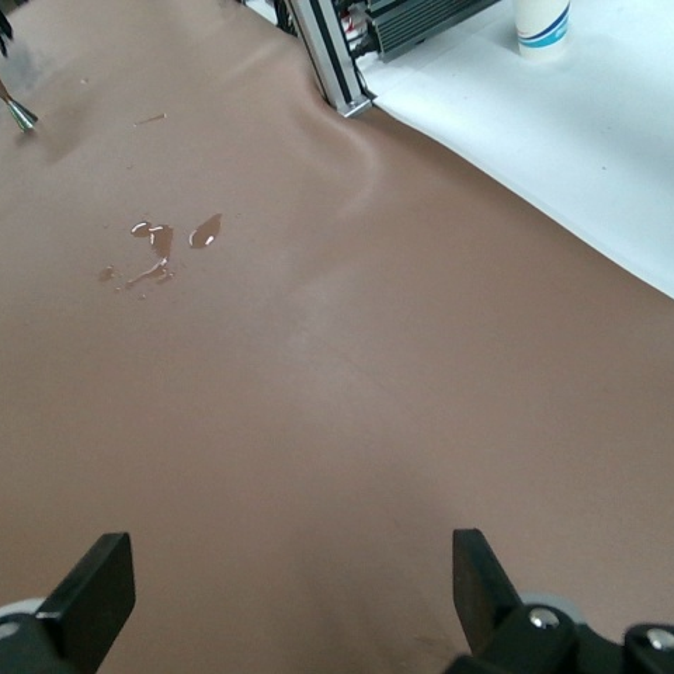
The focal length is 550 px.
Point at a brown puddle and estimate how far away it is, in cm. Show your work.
Location: (207, 232)
Endpoints: (190, 247), (221, 221)
Span in pixels = √((221 - 190)² + (247 - 221)²) = 40 px
Physical span ≈ 4.8 cm
Distance from the camera = focal length × physical span / span in pixels = 550 × 4.8 / 40 = 66.0 cm
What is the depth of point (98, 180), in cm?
82.2
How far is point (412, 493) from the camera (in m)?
0.414
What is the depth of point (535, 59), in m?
0.638
